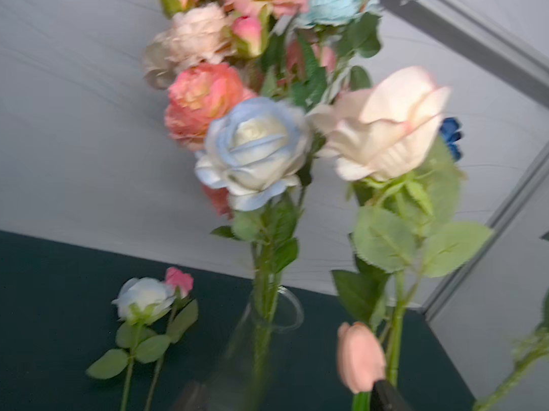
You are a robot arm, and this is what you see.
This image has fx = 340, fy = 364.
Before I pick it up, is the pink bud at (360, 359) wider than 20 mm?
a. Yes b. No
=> a.
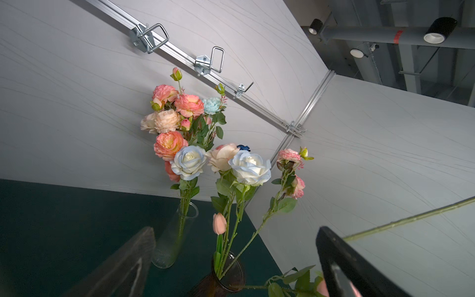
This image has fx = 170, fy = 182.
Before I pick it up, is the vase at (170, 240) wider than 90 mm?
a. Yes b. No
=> b.
